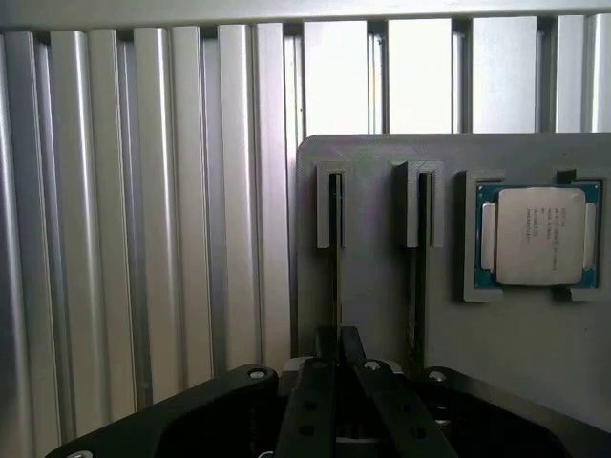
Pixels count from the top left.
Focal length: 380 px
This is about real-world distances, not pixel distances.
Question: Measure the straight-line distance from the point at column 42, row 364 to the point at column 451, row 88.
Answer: 24 centimetres.

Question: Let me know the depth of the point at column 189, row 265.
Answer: 18 centimetres.

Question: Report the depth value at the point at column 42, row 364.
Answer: 19 centimetres.

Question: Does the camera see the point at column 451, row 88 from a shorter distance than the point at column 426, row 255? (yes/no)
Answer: No.

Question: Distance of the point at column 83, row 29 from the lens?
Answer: 18 centimetres.

